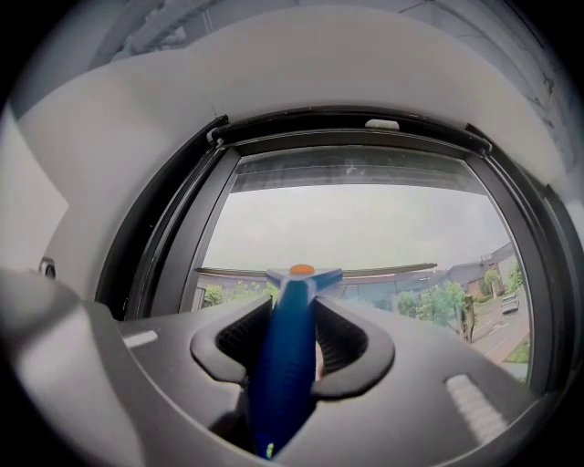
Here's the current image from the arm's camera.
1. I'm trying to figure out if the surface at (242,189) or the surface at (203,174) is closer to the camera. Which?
The surface at (203,174).
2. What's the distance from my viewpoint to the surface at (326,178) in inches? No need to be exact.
12 inches.
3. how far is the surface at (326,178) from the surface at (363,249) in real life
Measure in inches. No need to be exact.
7 inches.
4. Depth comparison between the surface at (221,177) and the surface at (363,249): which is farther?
The surface at (221,177).
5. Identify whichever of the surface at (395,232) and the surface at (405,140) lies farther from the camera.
The surface at (405,140).
